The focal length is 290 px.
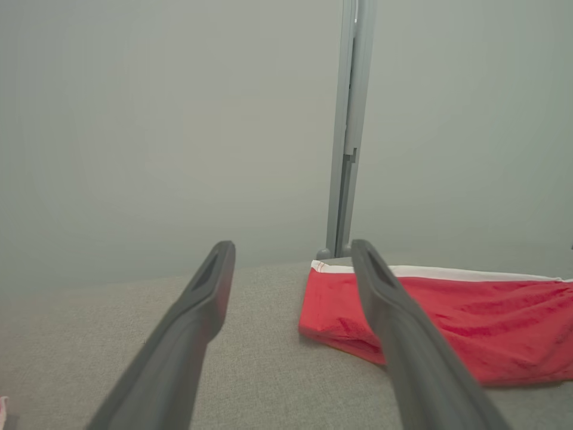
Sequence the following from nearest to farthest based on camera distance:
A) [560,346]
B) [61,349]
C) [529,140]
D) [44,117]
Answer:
[560,346], [61,349], [44,117], [529,140]

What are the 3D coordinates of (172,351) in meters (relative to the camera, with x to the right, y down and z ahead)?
(-0.026, 0.031, 0.068)

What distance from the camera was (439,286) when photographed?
0.342 m

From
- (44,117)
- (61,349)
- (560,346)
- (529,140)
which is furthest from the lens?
(529,140)

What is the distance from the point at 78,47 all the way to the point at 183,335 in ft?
2.075

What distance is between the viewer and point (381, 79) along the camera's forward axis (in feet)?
2.174

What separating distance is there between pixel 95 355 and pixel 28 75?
0.506m

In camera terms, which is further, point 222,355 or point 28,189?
point 28,189

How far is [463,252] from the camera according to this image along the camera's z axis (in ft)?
1.662

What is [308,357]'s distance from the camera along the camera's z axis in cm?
27.0

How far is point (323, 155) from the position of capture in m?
0.688

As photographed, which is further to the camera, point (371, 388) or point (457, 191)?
point (457, 191)

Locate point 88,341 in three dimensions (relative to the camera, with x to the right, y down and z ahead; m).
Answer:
(-0.194, 0.125, 0.293)

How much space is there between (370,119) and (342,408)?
0.621 meters

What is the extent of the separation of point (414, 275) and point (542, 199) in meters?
0.842

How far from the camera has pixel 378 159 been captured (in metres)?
0.733

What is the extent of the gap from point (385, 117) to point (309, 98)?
0.200 metres

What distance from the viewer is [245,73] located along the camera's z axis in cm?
58.7

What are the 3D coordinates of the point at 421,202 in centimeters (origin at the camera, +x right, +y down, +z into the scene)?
(37.5, -3.5, 80.2)

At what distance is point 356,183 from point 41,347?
0.655 metres

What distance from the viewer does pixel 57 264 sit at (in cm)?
61.3

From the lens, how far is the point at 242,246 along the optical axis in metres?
0.708

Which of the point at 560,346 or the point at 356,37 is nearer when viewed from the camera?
the point at 560,346
